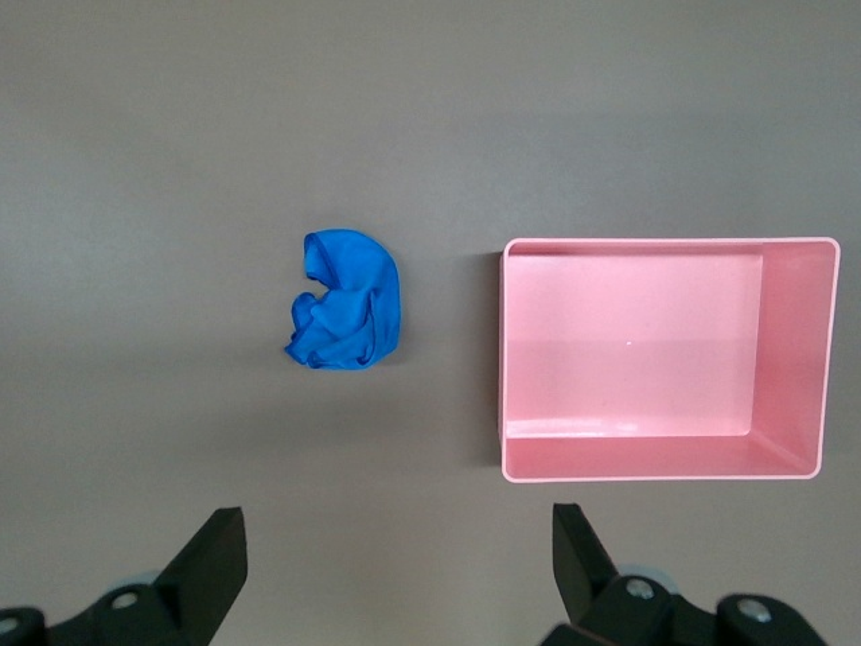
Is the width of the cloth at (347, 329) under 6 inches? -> Yes
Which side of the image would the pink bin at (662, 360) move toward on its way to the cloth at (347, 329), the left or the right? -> Left
